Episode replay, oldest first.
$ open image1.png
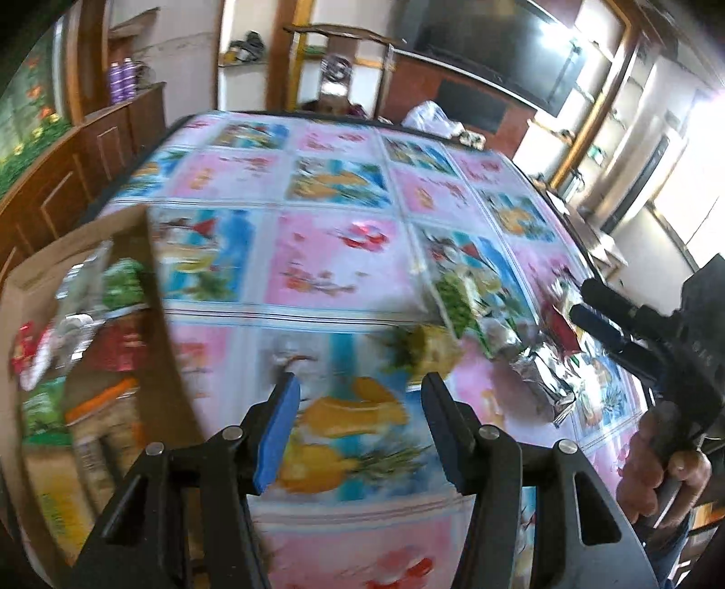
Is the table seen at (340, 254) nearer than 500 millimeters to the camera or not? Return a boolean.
true
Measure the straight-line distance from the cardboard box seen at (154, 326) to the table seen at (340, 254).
~176 millimeters
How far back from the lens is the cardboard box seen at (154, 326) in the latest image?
~161 millimeters
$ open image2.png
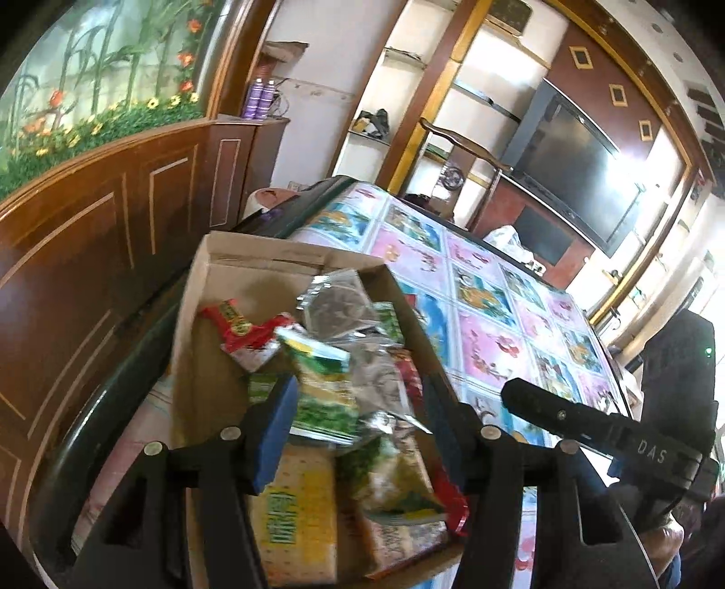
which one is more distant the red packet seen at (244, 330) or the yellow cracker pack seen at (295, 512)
the red packet
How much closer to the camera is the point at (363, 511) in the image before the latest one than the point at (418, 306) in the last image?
219 millimeters
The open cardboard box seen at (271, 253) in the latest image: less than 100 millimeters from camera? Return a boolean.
false
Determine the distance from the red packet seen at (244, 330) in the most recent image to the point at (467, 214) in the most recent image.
~1742 millimeters
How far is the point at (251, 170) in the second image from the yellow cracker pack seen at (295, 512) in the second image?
~1546 millimeters
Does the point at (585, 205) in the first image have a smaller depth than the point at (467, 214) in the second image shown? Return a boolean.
false
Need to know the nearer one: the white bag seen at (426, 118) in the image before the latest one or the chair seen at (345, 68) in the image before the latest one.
the chair
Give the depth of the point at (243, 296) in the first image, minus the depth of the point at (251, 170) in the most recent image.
-1078 millimeters
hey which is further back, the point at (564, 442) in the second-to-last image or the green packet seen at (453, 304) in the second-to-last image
the green packet seen at (453, 304) in the second-to-last image
